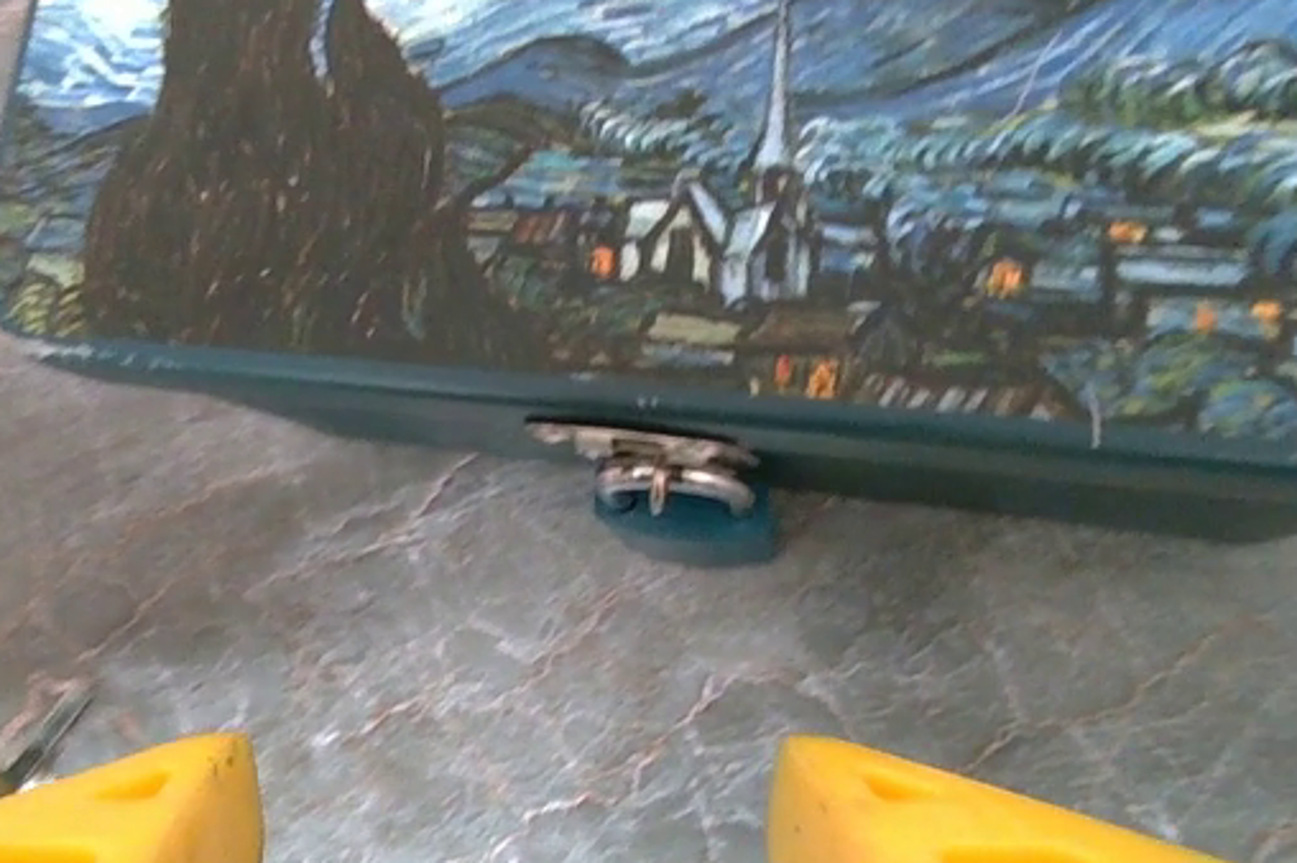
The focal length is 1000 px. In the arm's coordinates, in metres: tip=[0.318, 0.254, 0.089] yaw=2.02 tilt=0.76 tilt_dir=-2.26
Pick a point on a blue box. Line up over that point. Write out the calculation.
Blue box: at (708, 111)
Going straight down, the gripper lands at: (680, 720)
Gap right in the image ≈ 0.021 m
Gap up in the image ≈ 0.063 m
Image right, in the arm's axes = (cos(yaw), sin(yaw)) = (cos(2.02), sin(2.02)) = (-0.434, 0.901)
Image up, in the arm's axes = (-sin(yaw), cos(yaw)) = (-0.901, -0.434)
Move = gap right × image right + gap up × image up = 0.021 × (-0.434, 0.901) + 0.063 × (-0.901, -0.434) = (-0.066, -0.008) m
New position = tip + move = (0.318, 0.254) + (-0.066, -0.008) = (0.252, 0.246) m
Length of the move = √((-0.066)² + (-0.008)²) = 0.066 m
Lined up before moving (within 0.02 m)? 0.066 ≥ 0.02, so no
